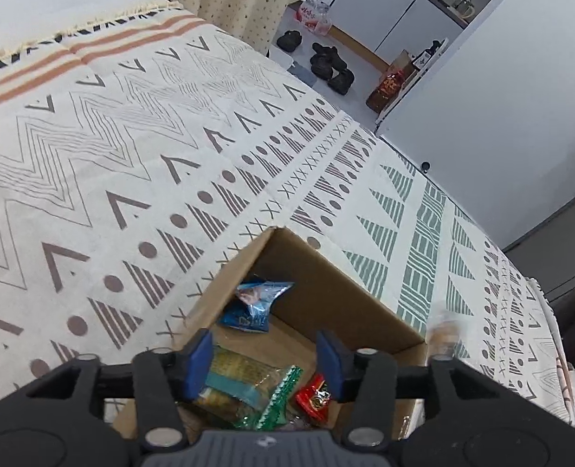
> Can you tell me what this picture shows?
An open cardboard box holding a few colourful wrapped items sits on a patterned fabric surface, with dark gripper fingers reaching in from the bottom of the view.
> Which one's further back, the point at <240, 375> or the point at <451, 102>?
point at <451, 102>
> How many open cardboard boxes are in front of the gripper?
Just one
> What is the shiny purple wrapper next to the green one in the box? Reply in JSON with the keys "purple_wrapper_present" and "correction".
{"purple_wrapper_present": false, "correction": "The shiny wrapper next to the green one is red, not purple."}
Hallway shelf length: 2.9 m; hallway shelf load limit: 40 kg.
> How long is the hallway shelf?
The hallway shelf is 2.9 m long.
